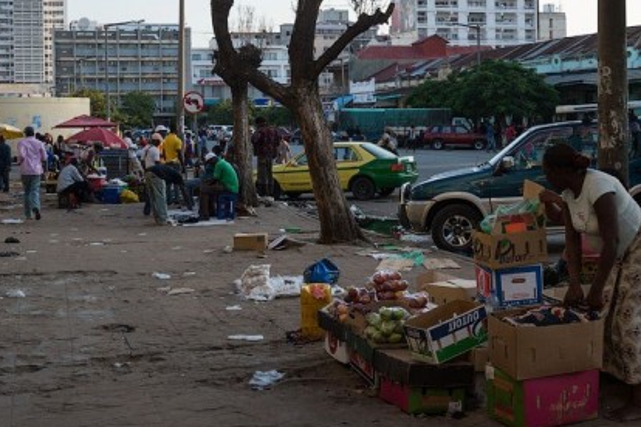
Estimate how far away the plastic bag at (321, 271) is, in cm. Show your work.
Opposite edges: (302, 273), (340, 273)
Real span ~ 36.1 cm
Span in the image = 340 - 302 = 38 px
Focal length ~ 1030 px
Depth = focal length * real span / span in the image = 1030 * 36.1 / 38 = 978.5 cm
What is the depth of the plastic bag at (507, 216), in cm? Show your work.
Opposite edges: (479, 225), (540, 217)
Real span ~ 39.3 cm
Span in the image = sqrt((540 - 479)**2 + (225 - 217)**2) = 62 px
Depth = focal length * real span / span in the image = 1030 * 39.3 / 62 = 652.9 cm
